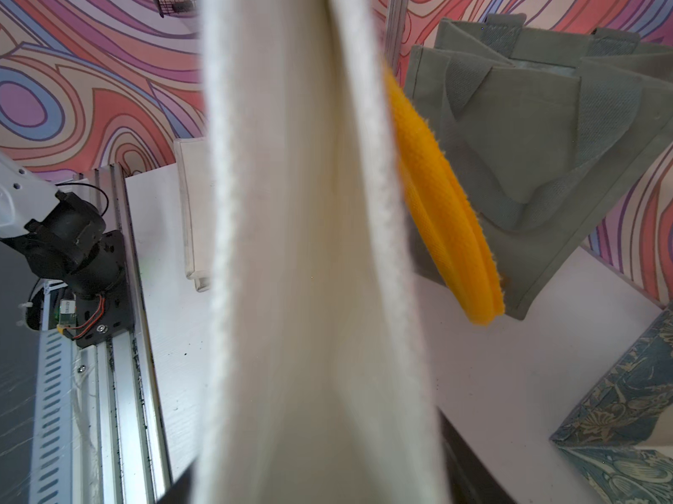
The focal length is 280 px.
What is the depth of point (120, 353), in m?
0.394
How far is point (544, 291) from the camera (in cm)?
46.1
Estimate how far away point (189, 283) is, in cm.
45.9
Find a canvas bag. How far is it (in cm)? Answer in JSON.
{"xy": [554, 112], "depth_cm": 27.3}
